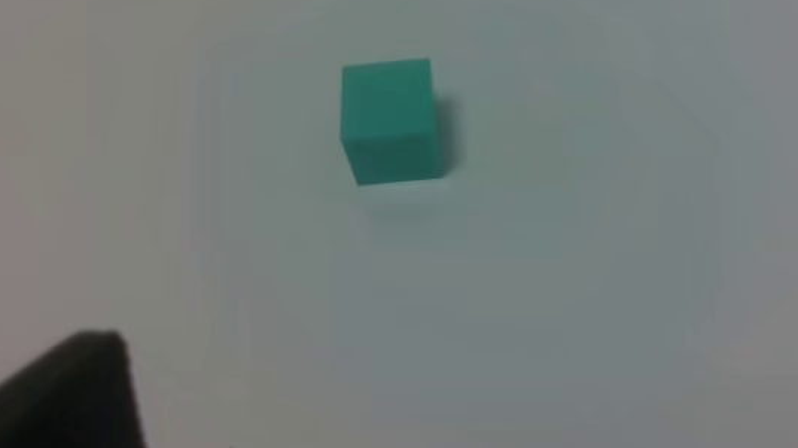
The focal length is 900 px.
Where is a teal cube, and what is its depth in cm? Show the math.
Location: (389, 118)
Endpoints: (383, 62), (395, 182)
Span in the image = sqrt((395 - 383)^2 + (182 - 62)^2) = 121 px
Actual span: about 5.5 cm
Distance = focal length * actual span / span in the image = 900 * 5.5 / 121 = 40.9 cm
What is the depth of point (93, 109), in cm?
45.3
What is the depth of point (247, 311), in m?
0.383
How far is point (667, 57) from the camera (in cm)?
44.7
